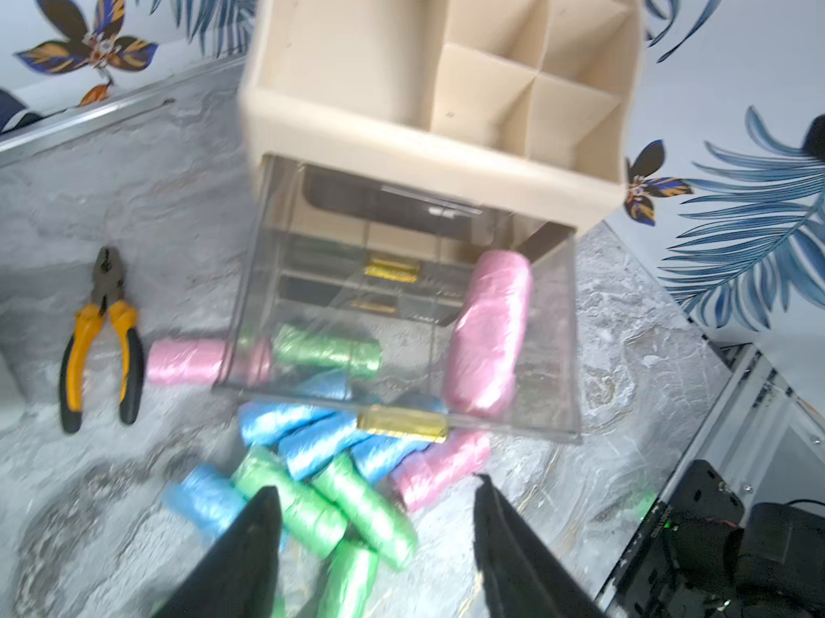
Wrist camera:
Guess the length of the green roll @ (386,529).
Around 10.4 cm, longest side.
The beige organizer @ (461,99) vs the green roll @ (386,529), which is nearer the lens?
That would be the beige organizer.
